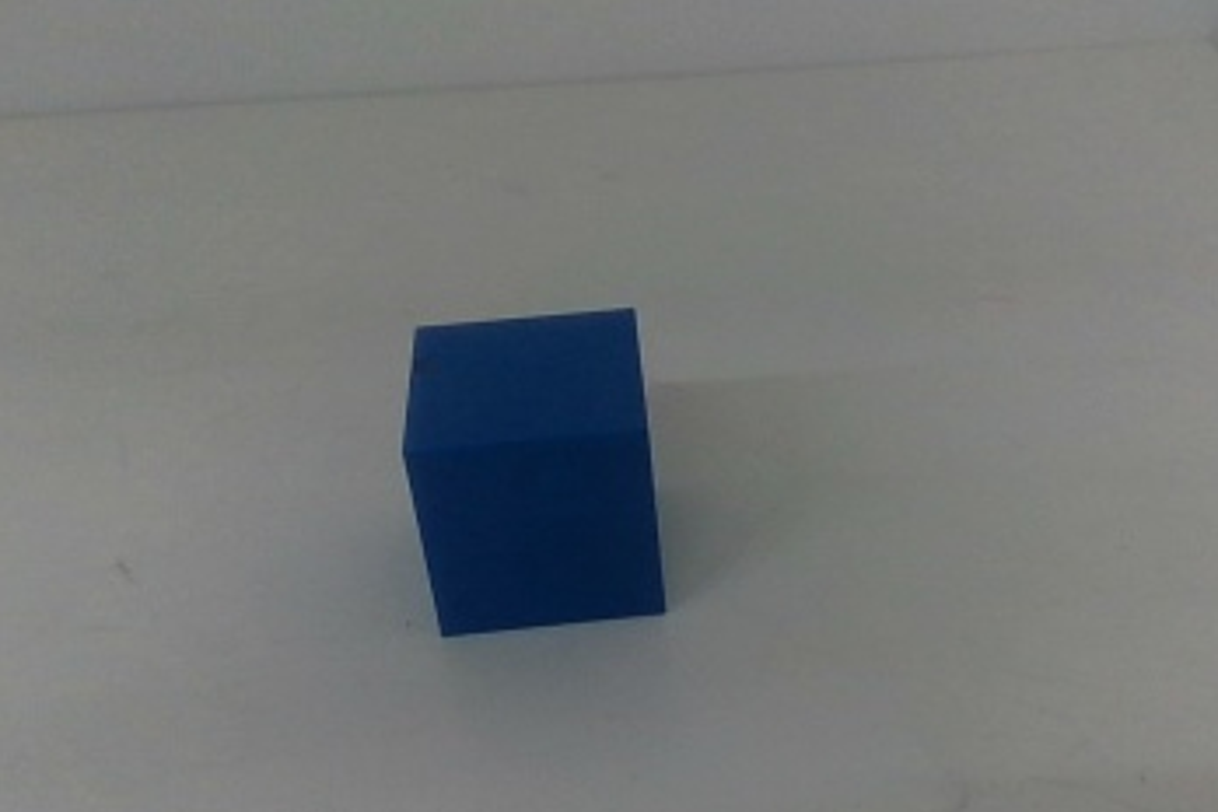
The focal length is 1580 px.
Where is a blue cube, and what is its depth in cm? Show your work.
Position in the image: (530, 425)
Endpoints: (513, 321), (545, 624)
Apparent span = sqrt((545 - 513)**2 + (624 - 321)**2) = 305 px
Physical span ~ 6.9 cm
Distance = focal length * physical span / apparent span = 1580 * 6.9 / 305 = 35.7 cm
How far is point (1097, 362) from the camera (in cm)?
43.2
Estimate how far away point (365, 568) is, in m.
0.376
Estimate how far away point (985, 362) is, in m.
0.436
